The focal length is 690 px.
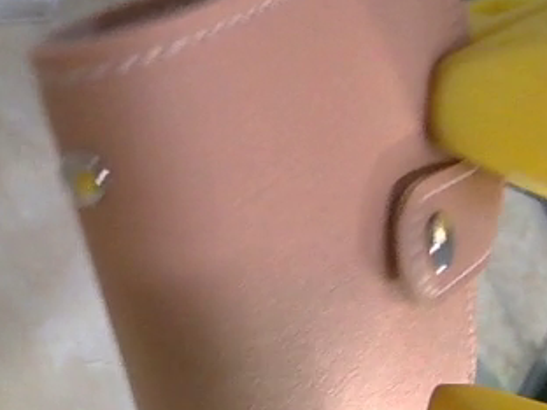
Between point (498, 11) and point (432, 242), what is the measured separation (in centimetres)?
4.9

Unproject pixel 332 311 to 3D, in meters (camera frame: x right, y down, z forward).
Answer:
(0.008, 0.016, 0.109)

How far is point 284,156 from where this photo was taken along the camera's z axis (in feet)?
0.31

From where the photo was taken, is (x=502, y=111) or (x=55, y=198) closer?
(x=502, y=111)

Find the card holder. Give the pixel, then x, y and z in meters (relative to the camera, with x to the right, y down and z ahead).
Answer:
[286, 249], at (0.002, 0.006, 0.099)

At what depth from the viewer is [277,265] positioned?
0.10m

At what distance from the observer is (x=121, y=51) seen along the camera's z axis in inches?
2.93

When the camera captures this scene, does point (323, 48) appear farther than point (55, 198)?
No

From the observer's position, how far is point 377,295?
118 mm

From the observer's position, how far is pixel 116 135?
0.08 m

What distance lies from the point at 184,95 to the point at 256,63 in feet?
0.04

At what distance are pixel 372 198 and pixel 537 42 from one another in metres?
0.04

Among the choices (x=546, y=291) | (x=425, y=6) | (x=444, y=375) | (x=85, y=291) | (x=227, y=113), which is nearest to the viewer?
(x=227, y=113)

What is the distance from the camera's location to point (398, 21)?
11.2 cm

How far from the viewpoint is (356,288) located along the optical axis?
0.11 m

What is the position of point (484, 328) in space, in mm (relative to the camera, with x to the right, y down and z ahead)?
(129, 76, 462)

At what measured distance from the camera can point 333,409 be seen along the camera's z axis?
0.11m

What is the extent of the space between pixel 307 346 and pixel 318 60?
42 millimetres
